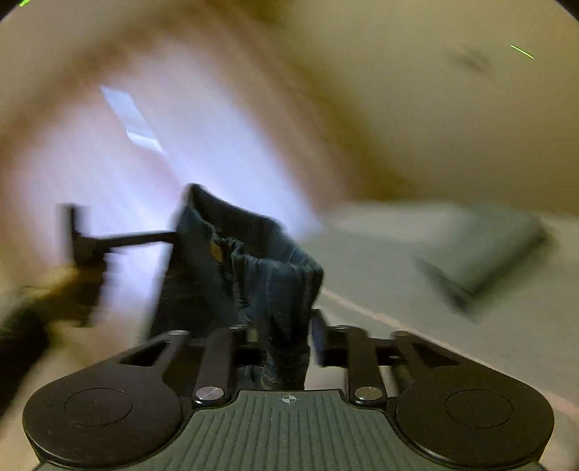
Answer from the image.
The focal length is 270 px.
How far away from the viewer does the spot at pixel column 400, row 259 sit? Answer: 782 mm
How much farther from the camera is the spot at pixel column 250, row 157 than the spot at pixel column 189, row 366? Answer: 1654 mm
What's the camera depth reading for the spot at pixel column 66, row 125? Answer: 1320 mm
